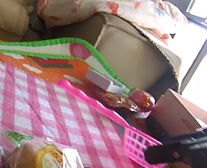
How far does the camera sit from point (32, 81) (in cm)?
31.4

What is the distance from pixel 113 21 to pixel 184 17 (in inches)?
10.96

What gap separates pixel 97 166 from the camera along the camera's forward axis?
0.230 metres

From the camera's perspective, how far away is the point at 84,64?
1.583ft

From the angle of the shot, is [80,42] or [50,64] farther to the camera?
[80,42]

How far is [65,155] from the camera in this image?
0.440ft

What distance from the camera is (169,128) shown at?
1.230 feet

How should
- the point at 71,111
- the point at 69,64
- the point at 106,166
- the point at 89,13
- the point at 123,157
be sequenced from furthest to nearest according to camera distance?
the point at 89,13
the point at 69,64
the point at 71,111
the point at 123,157
the point at 106,166

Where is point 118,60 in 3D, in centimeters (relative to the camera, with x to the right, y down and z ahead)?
(3.3, -5.2, 52.6)

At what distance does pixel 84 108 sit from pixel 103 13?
0.937 feet

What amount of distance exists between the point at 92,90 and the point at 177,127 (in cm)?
15.4

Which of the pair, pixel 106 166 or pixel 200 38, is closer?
pixel 106 166

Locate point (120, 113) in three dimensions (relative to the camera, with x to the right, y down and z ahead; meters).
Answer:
(0.028, 0.046, 0.385)

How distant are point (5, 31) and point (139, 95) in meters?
0.389

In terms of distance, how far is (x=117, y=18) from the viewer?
1.747ft

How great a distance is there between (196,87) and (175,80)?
2495 millimetres

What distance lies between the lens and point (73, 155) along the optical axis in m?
0.138

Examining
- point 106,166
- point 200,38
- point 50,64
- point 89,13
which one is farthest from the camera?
point 200,38

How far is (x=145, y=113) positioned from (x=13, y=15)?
396 millimetres

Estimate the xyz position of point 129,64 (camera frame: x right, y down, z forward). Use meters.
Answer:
(0.059, -0.045, 0.537)

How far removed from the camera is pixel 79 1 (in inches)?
21.50

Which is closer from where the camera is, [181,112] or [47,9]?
[181,112]

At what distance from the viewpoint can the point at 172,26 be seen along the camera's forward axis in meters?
0.641
